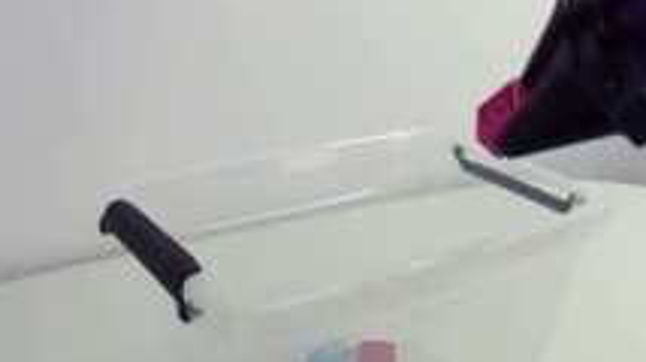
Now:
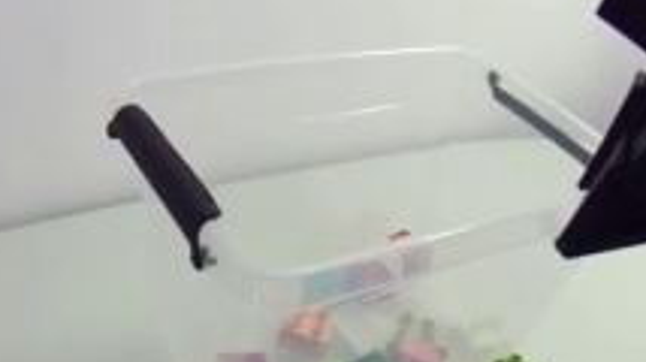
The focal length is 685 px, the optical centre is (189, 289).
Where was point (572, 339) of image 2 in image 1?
out of view
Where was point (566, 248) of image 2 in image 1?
moved
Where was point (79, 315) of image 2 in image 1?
out of view
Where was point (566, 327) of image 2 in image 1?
out of view
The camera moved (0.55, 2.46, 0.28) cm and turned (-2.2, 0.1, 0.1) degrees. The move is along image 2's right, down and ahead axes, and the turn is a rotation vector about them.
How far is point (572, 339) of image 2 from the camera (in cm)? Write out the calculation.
In image 1: out of view, so can't triangulate
Depth: about 48.3 cm
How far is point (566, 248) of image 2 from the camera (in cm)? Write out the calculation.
In image 1: it moved, so can't triangulate
Depth: about 31.5 cm
